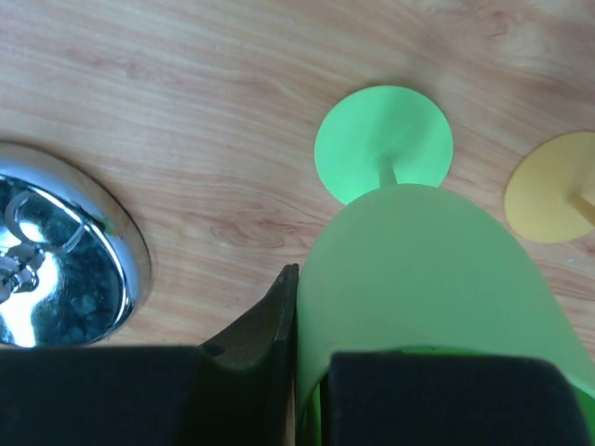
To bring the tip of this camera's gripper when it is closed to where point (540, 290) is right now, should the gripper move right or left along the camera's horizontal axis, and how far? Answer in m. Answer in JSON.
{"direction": "right", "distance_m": 0.047}

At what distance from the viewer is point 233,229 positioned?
0.830 feet

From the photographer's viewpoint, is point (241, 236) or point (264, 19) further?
point (241, 236)

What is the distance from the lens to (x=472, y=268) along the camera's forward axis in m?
0.08

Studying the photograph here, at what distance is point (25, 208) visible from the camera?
0.23 meters

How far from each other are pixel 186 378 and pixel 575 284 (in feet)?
1.02

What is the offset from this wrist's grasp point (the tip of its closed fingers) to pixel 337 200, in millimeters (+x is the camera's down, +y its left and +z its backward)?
(-32, -18, -89)

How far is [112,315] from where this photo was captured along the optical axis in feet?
0.87

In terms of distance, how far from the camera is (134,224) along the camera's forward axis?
25.3cm

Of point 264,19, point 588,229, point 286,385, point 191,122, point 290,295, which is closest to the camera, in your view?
point 286,385

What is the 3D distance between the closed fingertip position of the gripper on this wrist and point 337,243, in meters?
0.05

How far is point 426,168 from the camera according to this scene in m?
0.21

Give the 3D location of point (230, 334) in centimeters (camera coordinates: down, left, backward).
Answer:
(2.3, 1.4, -8.4)

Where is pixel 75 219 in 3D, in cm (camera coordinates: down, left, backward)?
(-0.2, 12.1, -22.9)

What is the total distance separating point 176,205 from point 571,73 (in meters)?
0.23

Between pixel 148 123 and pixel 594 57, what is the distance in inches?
9.19

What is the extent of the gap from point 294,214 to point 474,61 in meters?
0.13

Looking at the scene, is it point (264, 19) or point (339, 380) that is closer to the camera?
point (339, 380)

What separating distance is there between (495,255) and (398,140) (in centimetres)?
13.1

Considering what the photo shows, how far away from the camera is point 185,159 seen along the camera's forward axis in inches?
9.04

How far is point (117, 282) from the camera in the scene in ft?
0.83

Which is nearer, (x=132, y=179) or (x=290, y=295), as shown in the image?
(x=290, y=295)

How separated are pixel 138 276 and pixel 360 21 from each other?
0.645ft

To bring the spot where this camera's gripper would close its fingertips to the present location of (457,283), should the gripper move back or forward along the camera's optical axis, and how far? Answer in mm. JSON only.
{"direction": "back", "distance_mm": 71}

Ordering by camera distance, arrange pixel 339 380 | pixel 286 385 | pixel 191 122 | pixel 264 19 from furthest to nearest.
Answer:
pixel 191 122
pixel 264 19
pixel 286 385
pixel 339 380

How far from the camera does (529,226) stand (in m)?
0.24

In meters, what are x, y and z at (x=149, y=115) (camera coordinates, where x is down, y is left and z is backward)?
(-0.057, 0.078, -0.217)
